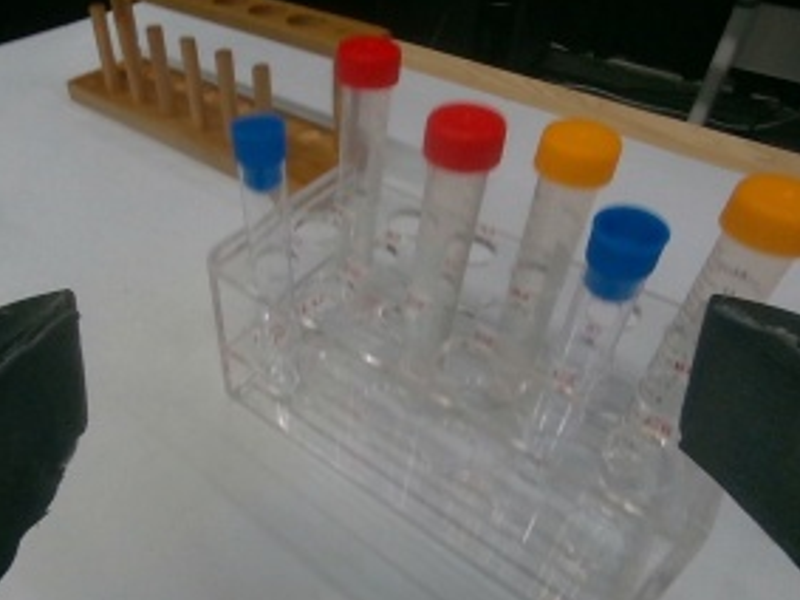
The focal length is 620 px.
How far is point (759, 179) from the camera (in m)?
0.147
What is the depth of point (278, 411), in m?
0.241
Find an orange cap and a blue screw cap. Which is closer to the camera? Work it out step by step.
Orange cap: pixel (778, 216), depth ≈ 13.8 cm
Blue screw cap: pixel (258, 131), depth ≈ 17.5 cm
Comparison: 13.8 < 17.5
Closer: orange cap
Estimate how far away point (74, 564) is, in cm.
19.7
